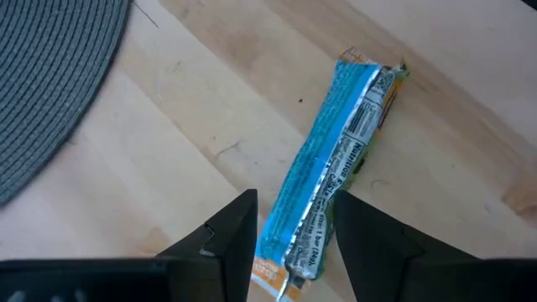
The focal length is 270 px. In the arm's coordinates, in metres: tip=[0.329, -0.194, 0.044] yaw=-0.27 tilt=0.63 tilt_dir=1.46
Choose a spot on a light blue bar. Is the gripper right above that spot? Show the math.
Light blue bar: at (331, 171)
Spot straight below the gripper: (296, 204)
Gap right in the picture ≈ 0.017 m
Gap up in the picture ≈ 0.014 m
Picture right, in the arm's axes = (cos(yaw), sin(yaw)) = (cos(-0.27), sin(-0.27)) = (0.964, -0.267)
Picture up, in the arm's axes = (-sin(yaw), cos(yaw)) = (0.267, 0.964)
Move = gap right × picture right + gap up × picture up = 0.017 × (0.964, -0.267) + 0.014 × (0.267, 0.964) = (0.020, 0.009) m
Goal = tip + move = (0.329, -0.194) + (0.020, 0.009) = (0.349, -0.185) m
Distance to move = √(0.020² + 0.009²) = 0.022 m
Lined up (within 0.02 m)? 0.022 ≥ 0.02, so no
